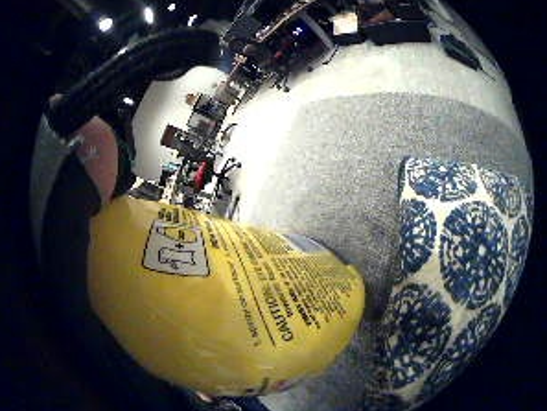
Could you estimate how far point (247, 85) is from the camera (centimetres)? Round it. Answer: approx. 297 cm
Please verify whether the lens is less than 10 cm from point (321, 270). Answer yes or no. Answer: yes
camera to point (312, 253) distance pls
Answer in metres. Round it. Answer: approx. 0.08 m
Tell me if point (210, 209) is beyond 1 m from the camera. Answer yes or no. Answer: yes
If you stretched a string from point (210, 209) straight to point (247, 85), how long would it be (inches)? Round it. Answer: approx. 135 in
